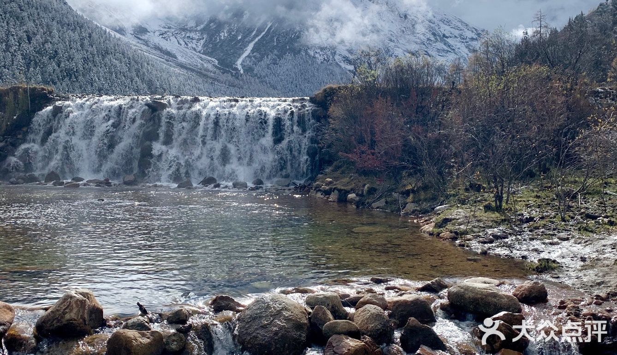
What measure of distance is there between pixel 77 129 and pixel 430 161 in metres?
39.7

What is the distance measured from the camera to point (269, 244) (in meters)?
18.8

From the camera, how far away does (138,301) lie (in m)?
11.7

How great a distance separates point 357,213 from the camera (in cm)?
2794

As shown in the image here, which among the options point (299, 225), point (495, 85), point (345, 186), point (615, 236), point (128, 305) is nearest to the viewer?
point (128, 305)

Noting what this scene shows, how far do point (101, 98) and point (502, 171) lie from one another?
1822 inches

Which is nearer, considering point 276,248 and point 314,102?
point 276,248

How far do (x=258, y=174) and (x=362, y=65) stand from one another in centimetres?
1628

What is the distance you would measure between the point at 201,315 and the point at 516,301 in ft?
24.7

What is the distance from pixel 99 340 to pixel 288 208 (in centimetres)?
2074

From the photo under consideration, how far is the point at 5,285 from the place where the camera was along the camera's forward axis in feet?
41.4

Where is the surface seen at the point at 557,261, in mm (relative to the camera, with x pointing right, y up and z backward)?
(8343, -2807, -15070)

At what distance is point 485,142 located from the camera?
2545 cm

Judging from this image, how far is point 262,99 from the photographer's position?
5266 centimetres

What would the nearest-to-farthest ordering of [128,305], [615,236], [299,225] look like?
[128,305], [615,236], [299,225]

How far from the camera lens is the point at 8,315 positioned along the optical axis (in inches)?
392

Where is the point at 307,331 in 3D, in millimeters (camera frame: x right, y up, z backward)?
(-25, -3341, -9734)

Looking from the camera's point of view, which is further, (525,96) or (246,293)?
(525,96)

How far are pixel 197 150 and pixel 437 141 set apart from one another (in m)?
26.6

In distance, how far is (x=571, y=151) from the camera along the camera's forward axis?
21.6 m

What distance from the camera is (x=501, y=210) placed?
21.9 metres

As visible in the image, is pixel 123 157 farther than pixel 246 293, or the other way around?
pixel 123 157

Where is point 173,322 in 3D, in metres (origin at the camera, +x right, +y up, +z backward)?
(-3.07, -3.29, -10.20)
